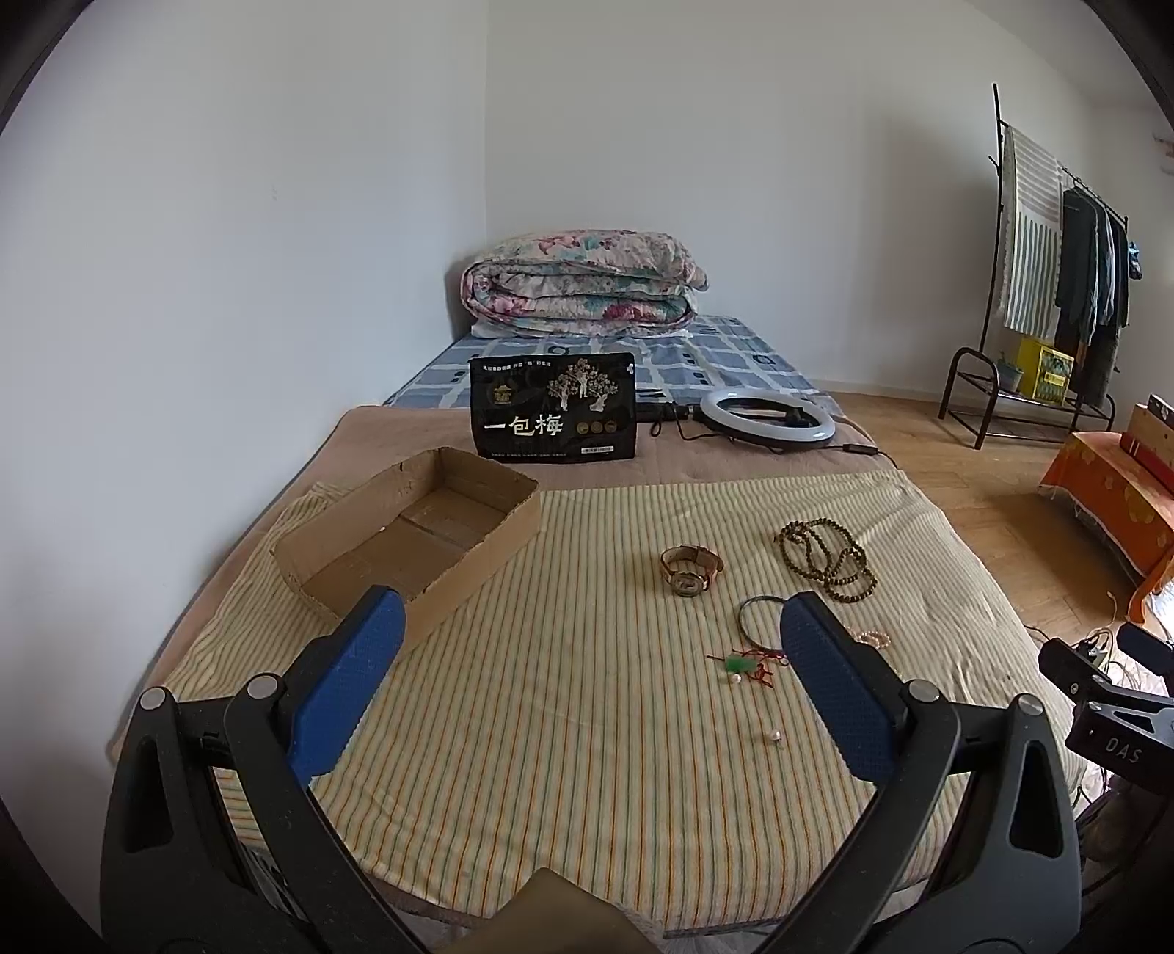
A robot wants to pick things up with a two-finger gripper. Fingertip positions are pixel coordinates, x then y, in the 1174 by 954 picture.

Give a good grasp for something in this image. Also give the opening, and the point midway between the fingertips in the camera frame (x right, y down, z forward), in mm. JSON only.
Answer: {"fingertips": [[649, 563], [732, 577]], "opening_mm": 86, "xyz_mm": [103, 109, 441]}

